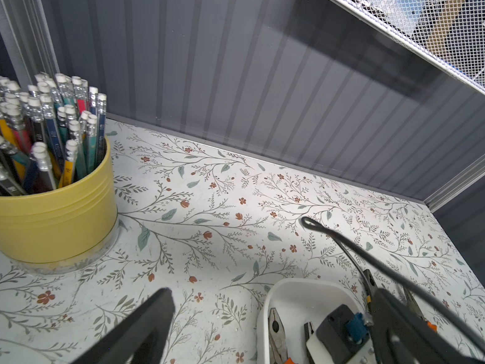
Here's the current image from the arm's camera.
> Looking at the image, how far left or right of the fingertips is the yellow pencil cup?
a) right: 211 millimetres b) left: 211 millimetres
b)
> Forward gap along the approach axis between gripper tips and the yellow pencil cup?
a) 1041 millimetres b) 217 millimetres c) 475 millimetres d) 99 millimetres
d)
